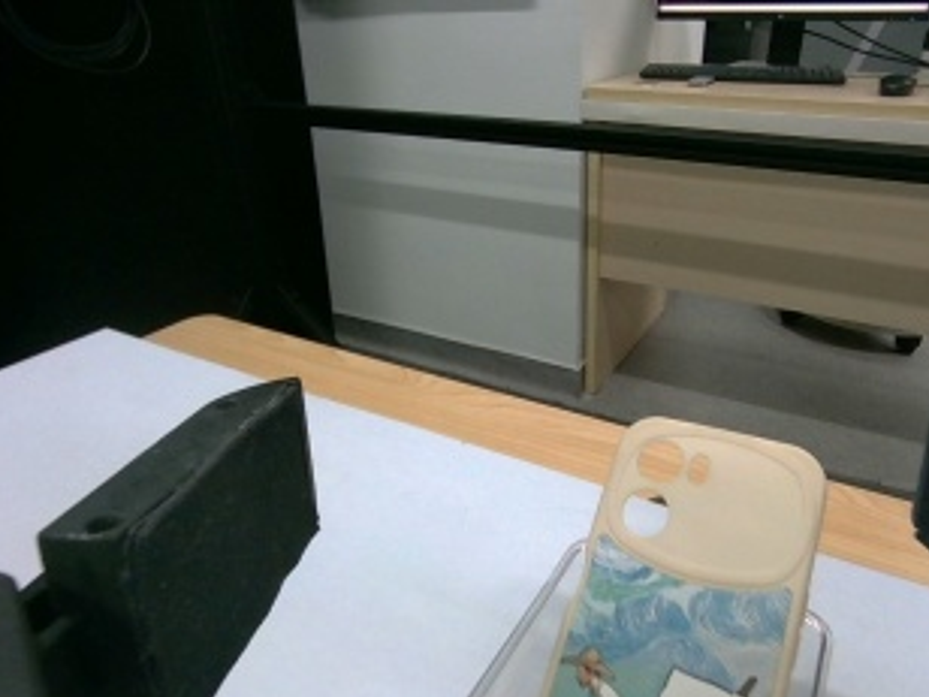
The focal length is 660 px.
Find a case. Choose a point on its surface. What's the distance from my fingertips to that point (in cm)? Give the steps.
Where the fingertips would meet: at (604, 399), depth ≈ 11.2 cm
Case: at (701, 592), depth ≈ 23.3 cm
Forward = object depth − fingertip depth = 23.3 − 11.2 = 12.1 cm
Right of the fingertips ≈ 4.4 cm
Down from the fingertips ≈ 7.6 cm
Straight-line distance = √(forward² + right² + down²) = √(12.1² + 4.4² + 7.6²) = 15.0 cm
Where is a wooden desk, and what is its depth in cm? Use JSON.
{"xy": [885, 227], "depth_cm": 122.6}
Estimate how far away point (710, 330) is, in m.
2.077
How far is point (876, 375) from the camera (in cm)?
181.2
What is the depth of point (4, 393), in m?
0.513
